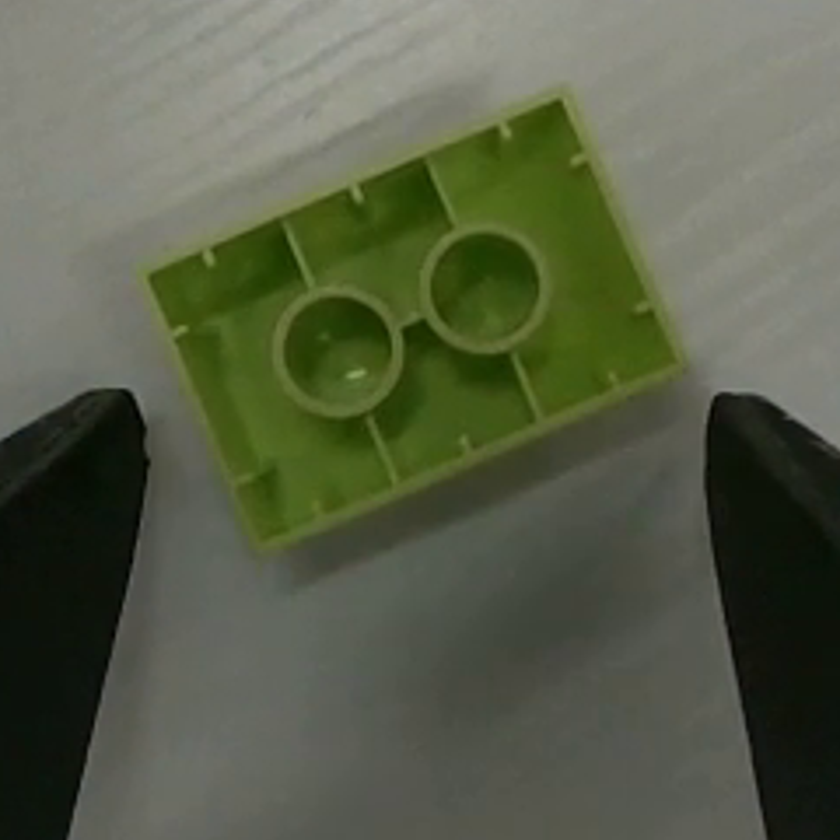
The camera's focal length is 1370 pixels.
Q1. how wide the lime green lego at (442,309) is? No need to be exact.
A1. Roughly 3 cm.

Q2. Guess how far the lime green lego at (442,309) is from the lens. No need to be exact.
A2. It's roughly 14 cm from the lens.

